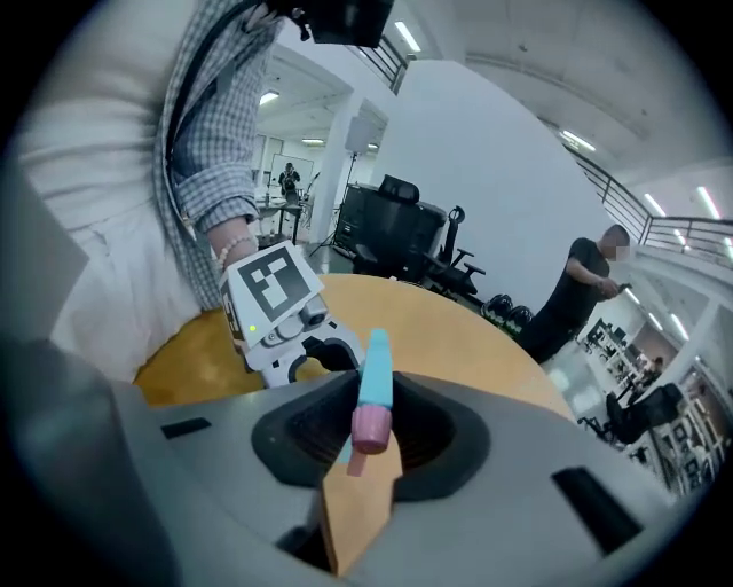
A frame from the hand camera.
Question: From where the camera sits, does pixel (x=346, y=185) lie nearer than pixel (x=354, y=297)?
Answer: No

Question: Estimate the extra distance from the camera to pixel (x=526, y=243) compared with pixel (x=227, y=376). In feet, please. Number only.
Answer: 5

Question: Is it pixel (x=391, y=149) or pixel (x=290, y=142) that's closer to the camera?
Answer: pixel (x=391, y=149)

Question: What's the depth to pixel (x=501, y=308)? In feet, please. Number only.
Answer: 7

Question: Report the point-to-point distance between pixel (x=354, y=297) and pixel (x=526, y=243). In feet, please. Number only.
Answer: 8

